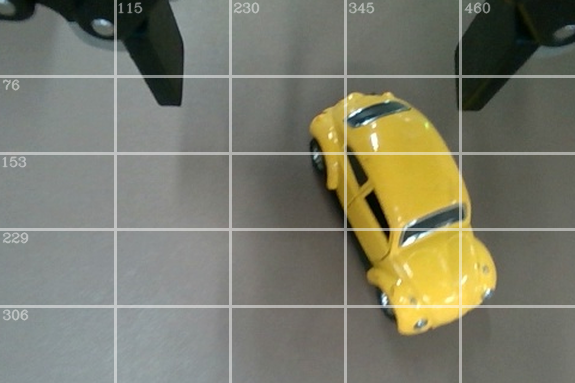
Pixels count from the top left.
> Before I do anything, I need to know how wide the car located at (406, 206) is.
4.7 cm.
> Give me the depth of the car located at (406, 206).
17.2 cm.
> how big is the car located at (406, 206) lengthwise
10.4 cm.
